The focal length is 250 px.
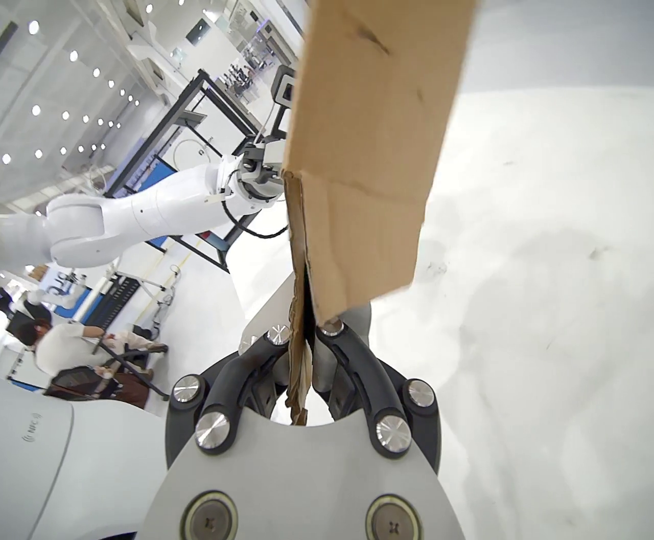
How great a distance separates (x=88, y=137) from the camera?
13.783 ft

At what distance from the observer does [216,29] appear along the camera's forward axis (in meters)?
3.864

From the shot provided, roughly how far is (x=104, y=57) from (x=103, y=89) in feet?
1.808

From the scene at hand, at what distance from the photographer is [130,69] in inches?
167.78

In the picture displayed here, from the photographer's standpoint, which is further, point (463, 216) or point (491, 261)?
point (463, 216)

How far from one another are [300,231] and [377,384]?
2.04 inches

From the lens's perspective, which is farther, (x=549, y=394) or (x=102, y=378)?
(x=102, y=378)

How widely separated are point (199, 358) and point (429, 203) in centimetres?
171.1

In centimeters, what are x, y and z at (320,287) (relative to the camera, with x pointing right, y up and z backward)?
(0.2, -0.7, -8.4)

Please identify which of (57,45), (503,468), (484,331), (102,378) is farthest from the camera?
(57,45)

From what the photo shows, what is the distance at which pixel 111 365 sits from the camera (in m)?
1.754

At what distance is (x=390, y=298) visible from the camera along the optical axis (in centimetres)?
32.0

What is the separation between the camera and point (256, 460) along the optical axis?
0.056 m

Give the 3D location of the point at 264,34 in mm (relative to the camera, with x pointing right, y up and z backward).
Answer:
(-719, 3549, -3610)

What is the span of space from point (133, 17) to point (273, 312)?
6207mm

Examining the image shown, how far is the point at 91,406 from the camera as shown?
1.144 ft

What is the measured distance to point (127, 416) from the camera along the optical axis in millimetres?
366

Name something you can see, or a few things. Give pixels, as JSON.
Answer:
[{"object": "carton", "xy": [364, 152]}]
